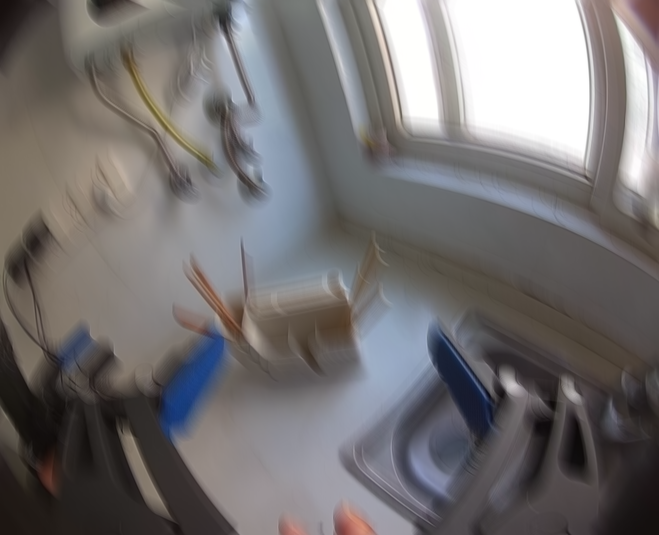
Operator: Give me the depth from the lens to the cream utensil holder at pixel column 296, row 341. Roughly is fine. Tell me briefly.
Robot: It's 16 inches away.
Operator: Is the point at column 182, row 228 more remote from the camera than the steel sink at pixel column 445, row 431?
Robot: yep
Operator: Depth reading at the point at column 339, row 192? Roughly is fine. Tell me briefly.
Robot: Somewhere near 28 inches.
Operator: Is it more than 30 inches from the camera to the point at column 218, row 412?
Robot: nope
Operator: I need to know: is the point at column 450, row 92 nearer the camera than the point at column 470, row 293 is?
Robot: yep
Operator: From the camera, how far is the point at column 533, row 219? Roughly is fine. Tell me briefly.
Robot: About 12 inches from the camera.
